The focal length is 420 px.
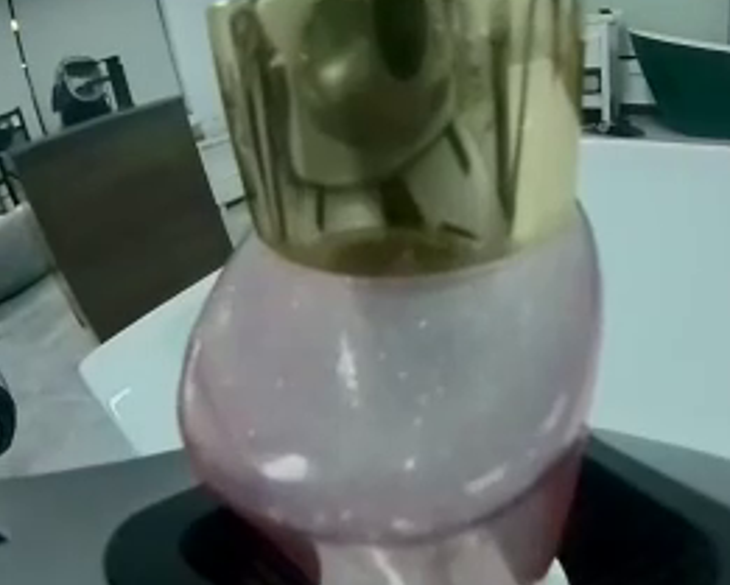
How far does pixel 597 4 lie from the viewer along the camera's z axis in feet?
8.079

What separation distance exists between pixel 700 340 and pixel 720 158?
0.315 meters

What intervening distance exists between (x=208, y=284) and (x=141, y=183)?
0.799m

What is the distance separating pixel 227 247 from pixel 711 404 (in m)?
1.349

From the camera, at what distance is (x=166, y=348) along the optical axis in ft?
1.398

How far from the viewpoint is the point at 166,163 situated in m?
1.141

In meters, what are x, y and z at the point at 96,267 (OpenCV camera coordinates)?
(-0.717, -0.047, 1.085)

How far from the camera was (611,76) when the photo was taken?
2.321 metres

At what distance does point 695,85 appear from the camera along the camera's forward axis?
1803 mm

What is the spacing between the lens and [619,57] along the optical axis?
2.477m

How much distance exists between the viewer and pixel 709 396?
593mm

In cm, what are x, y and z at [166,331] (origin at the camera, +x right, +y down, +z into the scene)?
(-20.7, 4.4, 44.3)

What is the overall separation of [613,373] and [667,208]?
0.323 m

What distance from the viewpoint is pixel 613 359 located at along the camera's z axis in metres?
0.699

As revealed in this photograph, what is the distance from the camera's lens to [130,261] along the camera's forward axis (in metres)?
1.146

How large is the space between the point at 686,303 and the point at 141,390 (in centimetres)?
76.9

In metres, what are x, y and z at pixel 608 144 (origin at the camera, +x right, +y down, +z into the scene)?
(0.410, -0.247, 0.609)
